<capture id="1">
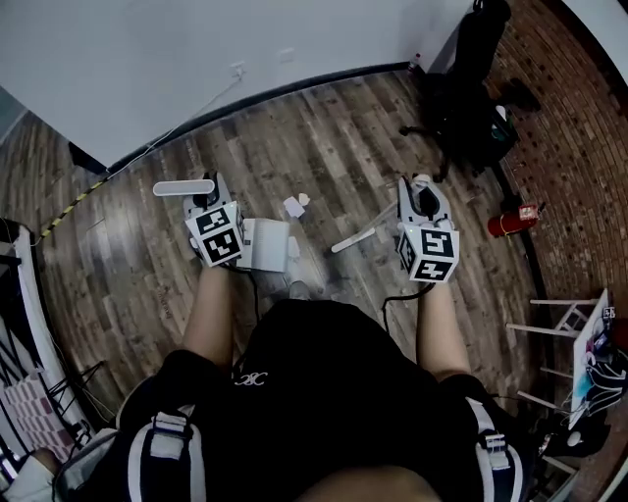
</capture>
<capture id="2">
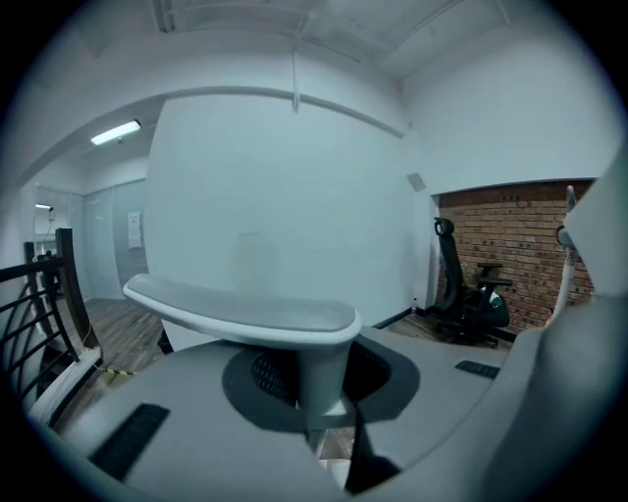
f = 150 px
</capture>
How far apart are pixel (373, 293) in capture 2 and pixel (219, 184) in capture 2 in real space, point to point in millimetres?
about 1460 millimeters

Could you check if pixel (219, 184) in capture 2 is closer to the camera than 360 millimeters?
no

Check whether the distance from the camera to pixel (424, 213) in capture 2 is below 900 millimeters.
no

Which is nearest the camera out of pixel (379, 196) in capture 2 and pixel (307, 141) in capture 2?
pixel (307, 141) in capture 2

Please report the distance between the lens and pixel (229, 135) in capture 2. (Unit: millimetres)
about 731 millimeters

